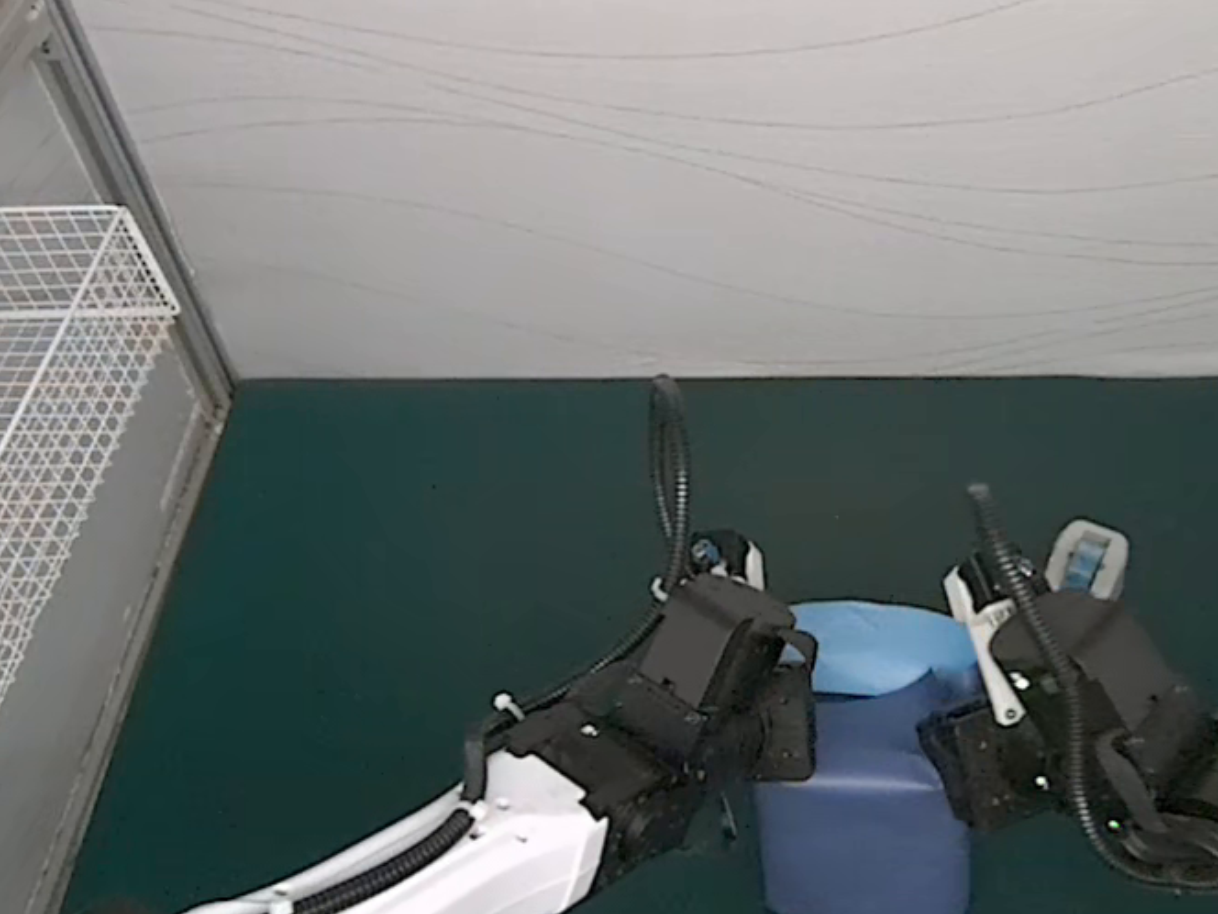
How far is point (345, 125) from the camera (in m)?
1.060
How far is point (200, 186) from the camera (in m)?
1.104
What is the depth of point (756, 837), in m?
0.861
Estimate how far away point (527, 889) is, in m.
0.561
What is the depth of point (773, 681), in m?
0.684
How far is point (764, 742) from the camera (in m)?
0.773
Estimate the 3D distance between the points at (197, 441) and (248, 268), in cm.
18.9
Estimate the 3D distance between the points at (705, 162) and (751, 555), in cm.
42.7
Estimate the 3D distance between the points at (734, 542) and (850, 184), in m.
0.442
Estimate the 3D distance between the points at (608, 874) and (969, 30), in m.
0.687
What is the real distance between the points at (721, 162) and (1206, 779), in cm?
69.5
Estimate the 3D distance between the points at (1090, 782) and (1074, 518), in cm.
50.5
